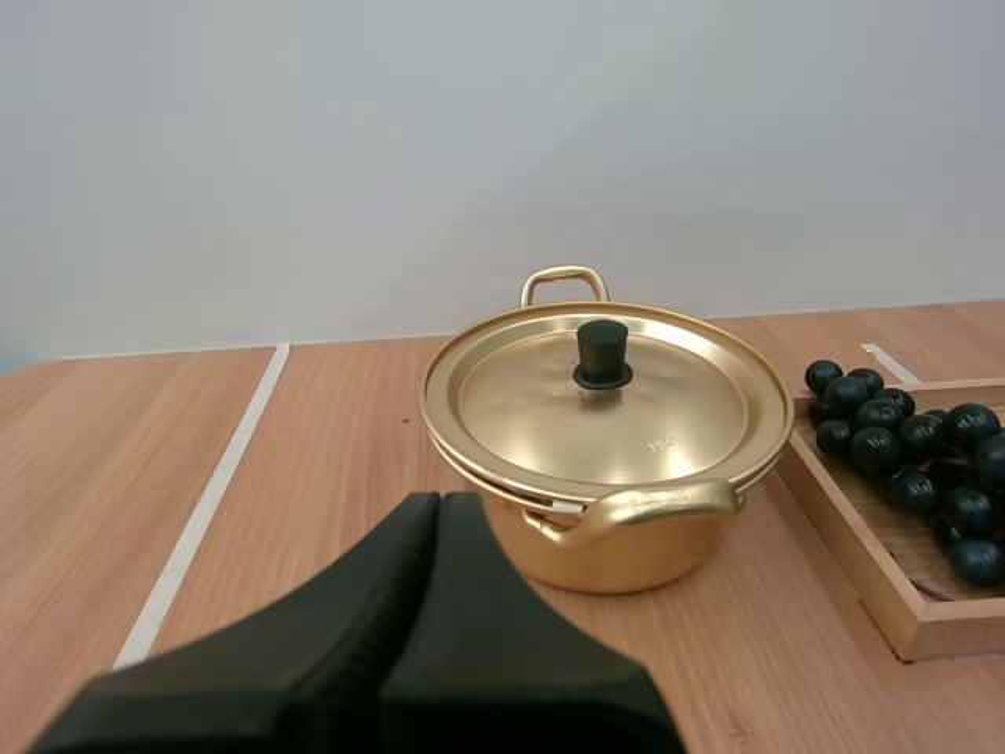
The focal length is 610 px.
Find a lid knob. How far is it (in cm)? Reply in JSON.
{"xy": [602, 369], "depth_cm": 27.6}
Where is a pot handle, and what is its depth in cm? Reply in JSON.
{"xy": [633, 506], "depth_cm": 20.0}
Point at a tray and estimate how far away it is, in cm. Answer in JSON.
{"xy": [933, 616], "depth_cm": 23.0}
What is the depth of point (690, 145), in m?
0.432
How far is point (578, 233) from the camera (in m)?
0.461
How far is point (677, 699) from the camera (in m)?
0.231
